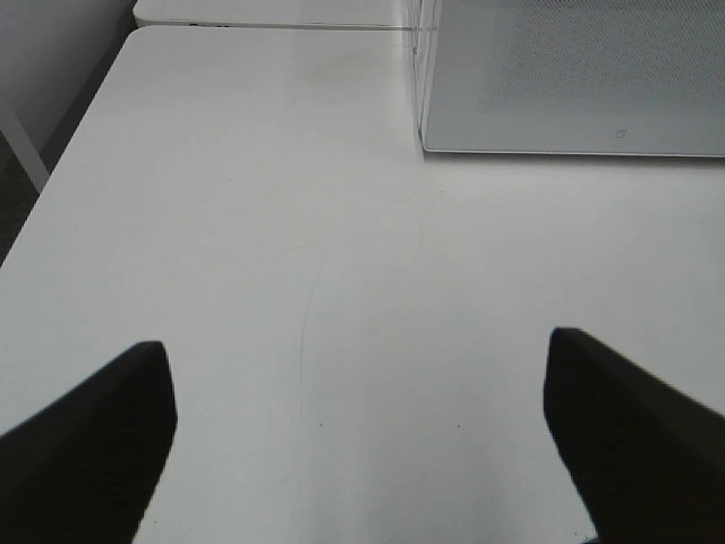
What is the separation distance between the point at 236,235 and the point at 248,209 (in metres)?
0.032

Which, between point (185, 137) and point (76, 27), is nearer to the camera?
point (185, 137)

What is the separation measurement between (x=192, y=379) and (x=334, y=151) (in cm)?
26.6

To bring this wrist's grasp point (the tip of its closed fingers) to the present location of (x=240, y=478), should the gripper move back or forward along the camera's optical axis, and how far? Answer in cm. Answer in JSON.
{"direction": "forward", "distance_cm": 23.1}

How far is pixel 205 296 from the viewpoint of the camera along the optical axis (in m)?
0.442

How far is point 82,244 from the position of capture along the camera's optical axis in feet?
1.570

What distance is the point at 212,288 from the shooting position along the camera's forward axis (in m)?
0.447

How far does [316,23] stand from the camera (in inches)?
28.52

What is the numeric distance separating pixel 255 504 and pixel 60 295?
23.3cm

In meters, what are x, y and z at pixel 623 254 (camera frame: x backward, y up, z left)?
(-0.471, -0.006, -0.220)

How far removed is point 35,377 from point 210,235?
0.548 feet

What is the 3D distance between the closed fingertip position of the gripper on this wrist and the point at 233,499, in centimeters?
26.6

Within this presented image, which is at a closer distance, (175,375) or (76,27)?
(175,375)

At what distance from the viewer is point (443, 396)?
38.7 cm

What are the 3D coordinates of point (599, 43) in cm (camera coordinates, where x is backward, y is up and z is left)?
(-45.4, 16.4, -19.3)

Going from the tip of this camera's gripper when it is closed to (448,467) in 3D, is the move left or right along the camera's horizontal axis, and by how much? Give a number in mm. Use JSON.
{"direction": "right", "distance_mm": 56}

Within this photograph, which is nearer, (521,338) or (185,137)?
(521,338)

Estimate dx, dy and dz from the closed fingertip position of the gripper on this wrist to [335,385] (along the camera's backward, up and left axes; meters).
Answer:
(-0.272, -0.066, 0.017)

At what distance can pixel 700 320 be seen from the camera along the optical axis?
1.407 ft

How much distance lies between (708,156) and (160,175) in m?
0.524

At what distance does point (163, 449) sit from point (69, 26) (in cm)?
73.2

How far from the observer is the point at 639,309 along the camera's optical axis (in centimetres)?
43.5

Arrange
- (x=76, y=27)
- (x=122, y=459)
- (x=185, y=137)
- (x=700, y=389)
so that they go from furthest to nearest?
(x=76, y=27) → (x=185, y=137) → (x=700, y=389) → (x=122, y=459)

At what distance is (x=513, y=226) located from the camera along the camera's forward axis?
0.492 meters

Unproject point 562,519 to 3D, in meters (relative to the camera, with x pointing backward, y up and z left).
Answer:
(-0.337, -0.163, -0.121)

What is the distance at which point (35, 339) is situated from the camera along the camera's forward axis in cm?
41.8

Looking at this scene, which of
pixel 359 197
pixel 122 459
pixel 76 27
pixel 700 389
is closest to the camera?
pixel 122 459
